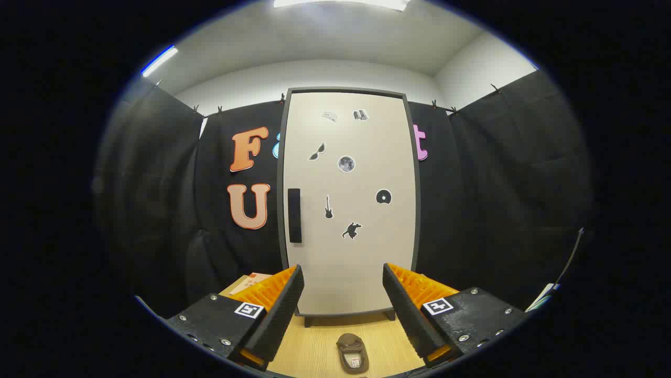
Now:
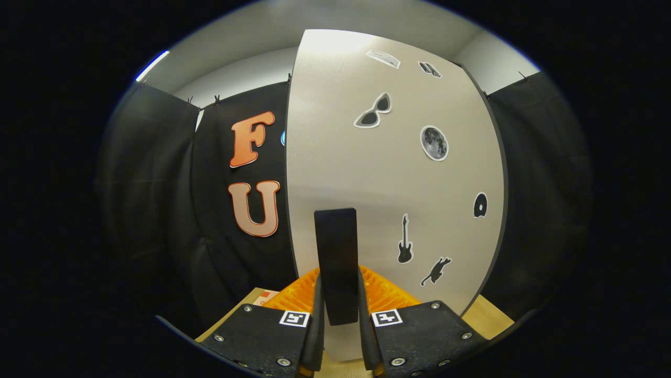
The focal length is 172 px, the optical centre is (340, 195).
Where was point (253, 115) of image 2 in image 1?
[251, 128]
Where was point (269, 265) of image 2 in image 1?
[255, 254]
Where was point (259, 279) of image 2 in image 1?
[245, 266]
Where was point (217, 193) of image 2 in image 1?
[217, 191]
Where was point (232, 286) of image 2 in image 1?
[221, 272]
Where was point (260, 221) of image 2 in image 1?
[252, 216]
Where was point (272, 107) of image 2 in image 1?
[267, 123]
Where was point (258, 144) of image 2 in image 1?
[254, 153]
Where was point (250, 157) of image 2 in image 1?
[247, 164]
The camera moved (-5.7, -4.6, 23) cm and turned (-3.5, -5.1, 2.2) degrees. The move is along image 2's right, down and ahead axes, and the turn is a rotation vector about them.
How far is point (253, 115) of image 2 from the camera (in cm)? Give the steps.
Match in image 1: (251, 128)
Lens distortion: too large to triangulate
Depth ≈ 75.9 cm
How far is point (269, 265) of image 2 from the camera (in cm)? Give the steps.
Match in image 1: (255, 254)
Lens distortion: too large to triangulate
Depth ≈ 81.2 cm
